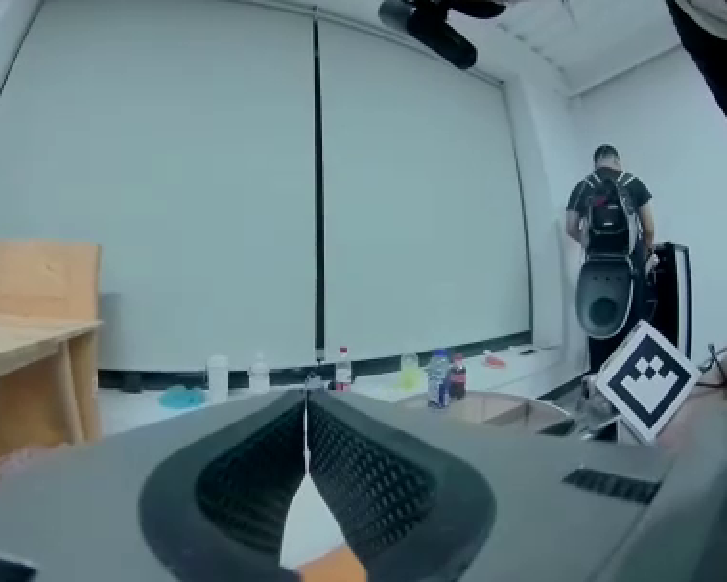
which farther the spot at [206, 12] or the spot at [56, 419] = The spot at [206, 12]
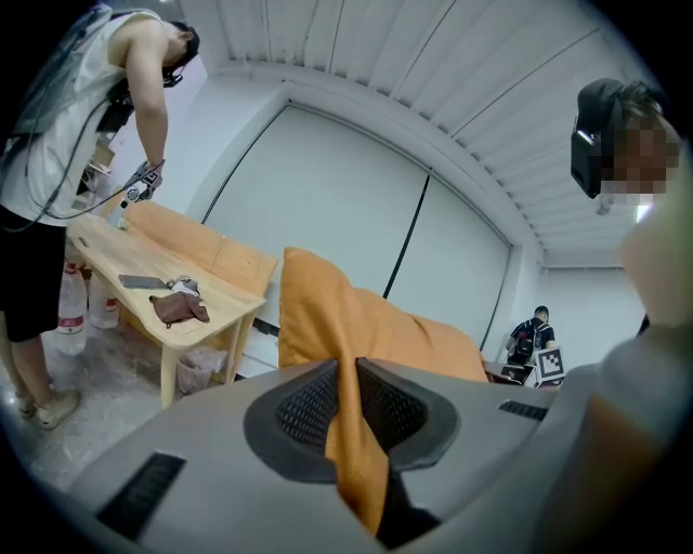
which farther the spot at [489, 250] or the spot at [350, 146] = The spot at [489, 250]
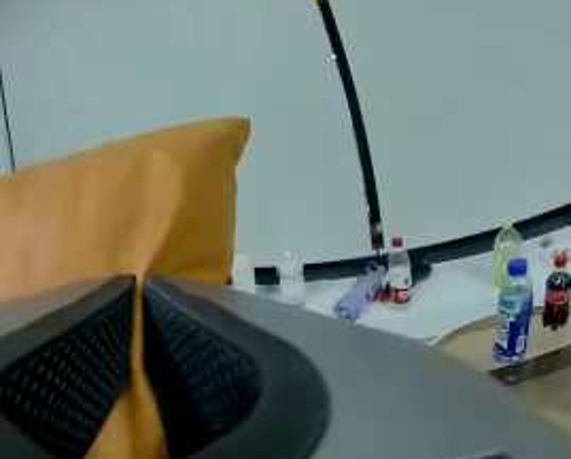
which farther the spot at [102, 226] or the spot at [319, 175] = The spot at [319, 175]
